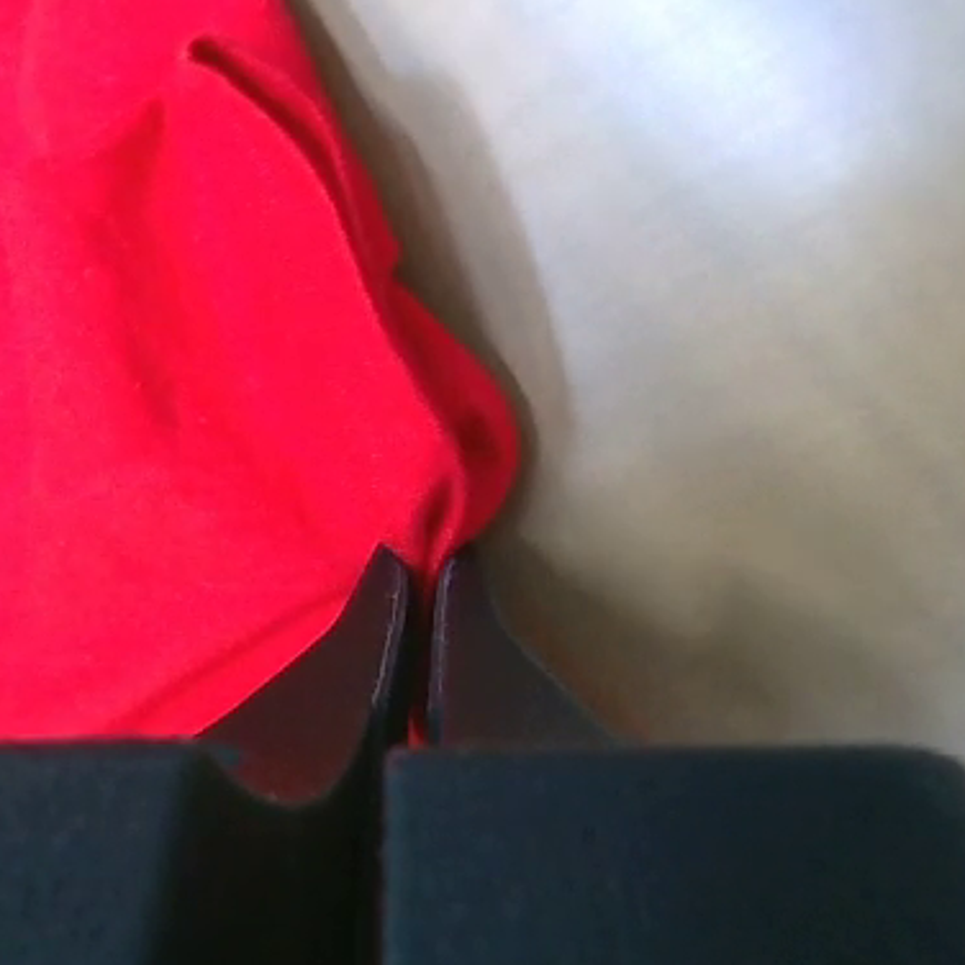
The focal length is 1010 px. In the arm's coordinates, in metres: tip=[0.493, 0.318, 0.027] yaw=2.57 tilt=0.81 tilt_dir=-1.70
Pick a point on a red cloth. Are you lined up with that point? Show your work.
Red cloth: at (50, 393)
Where the gripper would land, going straight down: (440, 558)
Offset right in the picture ≈ -0.071 m
Offset up in the picture ≈ 0.023 m
Picture right, in the arm's axes = (cos(yaw), sin(yaw)) = (cos(2.57), sin(2.57)) = (-0.841, 0.541)
Picture up, in the arm's axes = (-sin(yaw), cos(yaw)) = (-0.541, -0.841)
Move = offset right × picture right + offset up × picture up = -0.071 × (-0.841, 0.541) + 0.023 × (-0.541, -0.841) = (0.047, -0.058) m
New position = tip + move = (0.493, 0.318) + (0.047, -0.058) = (0.540, 0.260) m
Distance to move = √(0.047² + (-0.058)²) = 0.075 m
Lined up (within 0.02 m)? 0.075 ≥ 0.02, so no
